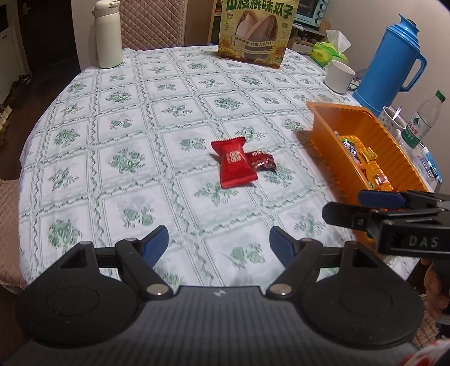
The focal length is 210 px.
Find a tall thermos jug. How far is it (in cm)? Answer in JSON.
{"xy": [107, 22], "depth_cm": 33.3}
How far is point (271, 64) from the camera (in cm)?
53.7
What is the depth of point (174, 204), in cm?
24.8
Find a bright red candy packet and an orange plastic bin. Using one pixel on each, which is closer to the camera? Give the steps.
Bright red candy packet: pixel (236, 172), depth ≈ 27.0 cm
Orange plastic bin: pixel (347, 120), depth ≈ 36.8 cm
Compare the depths: 27.0 < 36.8
Closer: bright red candy packet
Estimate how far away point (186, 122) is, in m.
0.335
